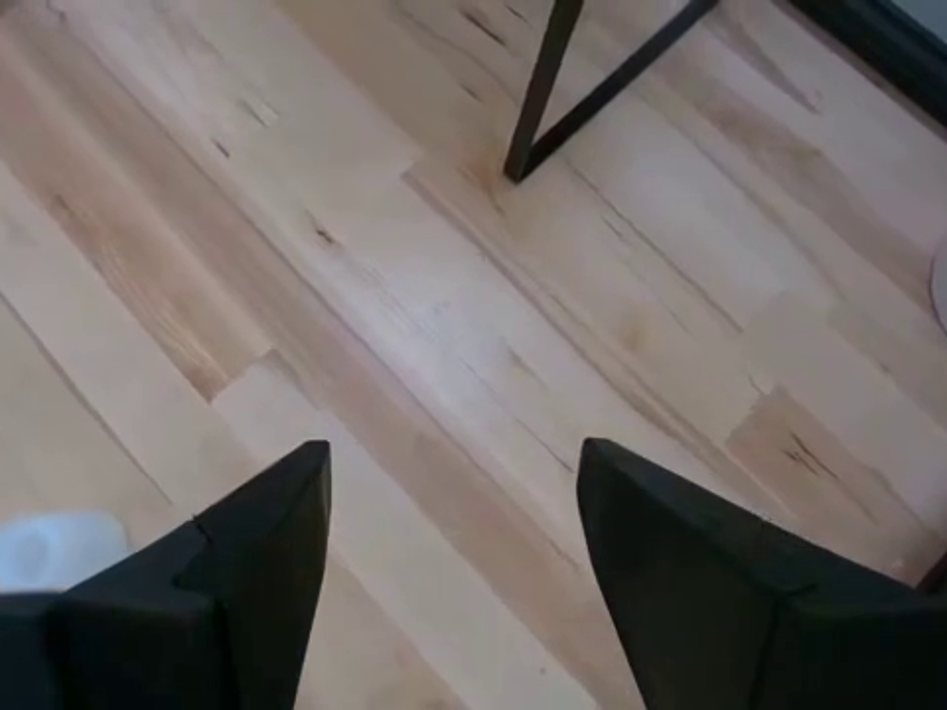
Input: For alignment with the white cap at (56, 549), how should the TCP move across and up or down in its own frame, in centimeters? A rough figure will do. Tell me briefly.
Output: Move 15 centimeters to the left and 10 centimeters down.
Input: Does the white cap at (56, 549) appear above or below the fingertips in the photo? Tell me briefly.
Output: In the photo, the white cap at (56, 549) is below the fingertips.
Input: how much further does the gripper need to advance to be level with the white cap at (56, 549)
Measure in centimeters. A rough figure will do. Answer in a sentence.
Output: Moving straight along its axis, the tool tip reaches the level of the white cap at (56, 549) after 11 centimeters.
